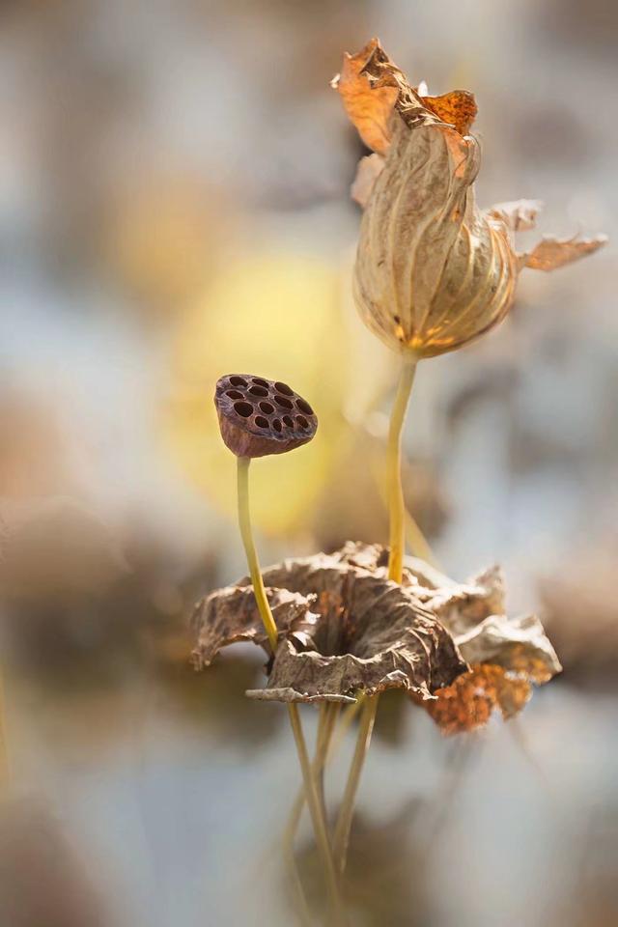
I'd like the distance from the camera to the brown seed pod at <262, 415>.
A. 53.4 cm
B. 87.5 cm
Answer: B. 87.5 cm
At what distance from the camera does the thin stalk at <395, 575> appear?
A. 101.1 cm
B. 58.9 cm
C. 173.4 cm
D. 297.3 cm
Answer: A. 101.1 cm
Measure the straight-line distance from the withered lotus leaf at <384, 634> to the thin stalk at <395, 575>.
A. 6.3 cm
B. 4.1 cm
C. 9.6 cm
D. 14.6 cm
Answer: C. 9.6 cm
Distance between the brown seed pod at <262, 415> and the surface at <129, 100> please
A. 11.2 cm
B. 5.9 cm
C. 40.4 cm
D. 21.2 cm
Answer: C. 40.4 cm
i need the depth for the withered lotus leaf at <384, 634>
A. 168.3 cm
B. 92.2 cm
C. 50.5 cm
D. 307.3 cm
Answer: B. 92.2 cm
